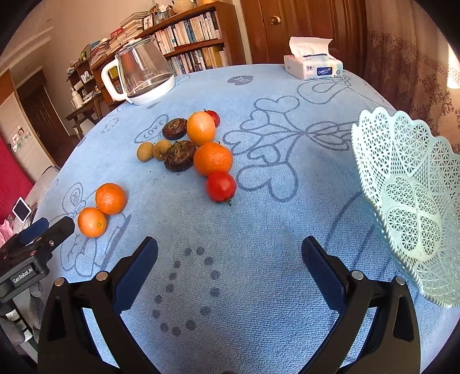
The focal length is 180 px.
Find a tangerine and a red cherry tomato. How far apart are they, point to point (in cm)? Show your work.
Tangerine: at (211, 157), depth ≈ 16.5 cm
Red cherry tomato: at (221, 185), depth ≈ 15.2 cm
Offset across the image ≈ 2.8 cm
Depth offset = 16.5 − 15.2 = 1.3 cm
Total distance = √(offset across the image² + depth offset²) = √(2.8² + 1.3²) = 3.1 cm
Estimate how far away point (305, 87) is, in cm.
28.5
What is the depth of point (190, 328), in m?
0.10
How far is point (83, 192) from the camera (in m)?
0.22
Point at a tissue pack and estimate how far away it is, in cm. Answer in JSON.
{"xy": [310, 60], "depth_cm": 28.5}
